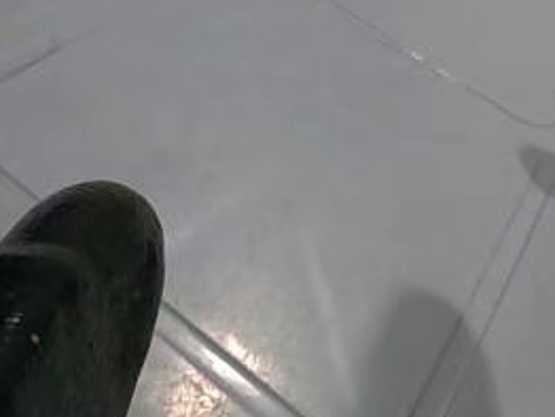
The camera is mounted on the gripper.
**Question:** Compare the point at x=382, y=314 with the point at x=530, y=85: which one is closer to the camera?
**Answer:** The point at x=382, y=314

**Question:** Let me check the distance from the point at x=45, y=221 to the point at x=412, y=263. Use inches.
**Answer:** 3.4 inches

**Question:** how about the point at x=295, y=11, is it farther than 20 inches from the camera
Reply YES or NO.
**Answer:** NO

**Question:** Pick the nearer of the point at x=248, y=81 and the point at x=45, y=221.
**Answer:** The point at x=45, y=221

